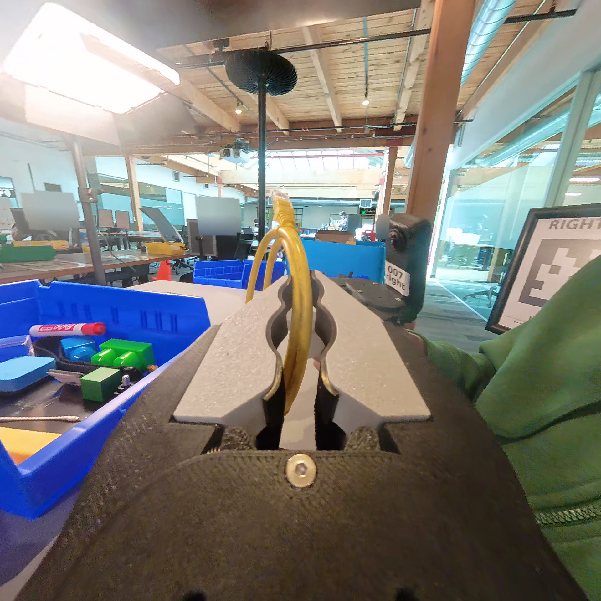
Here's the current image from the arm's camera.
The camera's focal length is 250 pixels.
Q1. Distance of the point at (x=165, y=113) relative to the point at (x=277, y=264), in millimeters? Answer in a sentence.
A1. Taking depth into account, the point at (x=277, y=264) and the point at (x=165, y=113) are 523 millimeters apart.

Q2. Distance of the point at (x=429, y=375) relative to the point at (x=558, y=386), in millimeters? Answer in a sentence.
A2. Taking depth into account, the point at (x=558, y=386) and the point at (x=429, y=375) are 233 millimeters apart.

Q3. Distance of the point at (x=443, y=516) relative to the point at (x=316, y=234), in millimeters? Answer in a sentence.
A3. Taking depth into account, the point at (x=316, y=234) and the point at (x=443, y=516) are 1230 millimeters apart.

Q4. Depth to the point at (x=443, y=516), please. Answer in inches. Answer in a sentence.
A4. Along the camera's viewing axis, the point at (x=443, y=516) is 1.7 inches out.

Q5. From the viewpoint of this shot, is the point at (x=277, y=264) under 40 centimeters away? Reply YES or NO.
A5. NO

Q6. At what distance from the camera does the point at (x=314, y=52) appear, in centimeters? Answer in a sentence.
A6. From the lens, the point at (x=314, y=52) is about 308.9 centimeters away.

